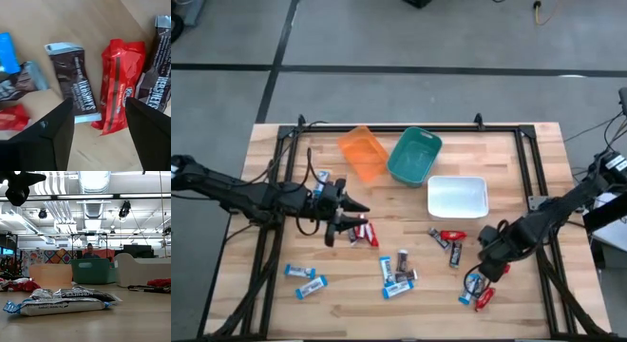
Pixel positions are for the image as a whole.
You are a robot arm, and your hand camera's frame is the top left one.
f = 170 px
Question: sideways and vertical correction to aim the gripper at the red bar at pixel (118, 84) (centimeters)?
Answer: Right by 1.2 cm / up by 0.6 cm.

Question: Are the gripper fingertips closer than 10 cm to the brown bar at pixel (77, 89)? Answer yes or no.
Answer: Yes.

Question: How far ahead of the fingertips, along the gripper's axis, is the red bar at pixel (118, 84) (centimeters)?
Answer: 2.2 cm.

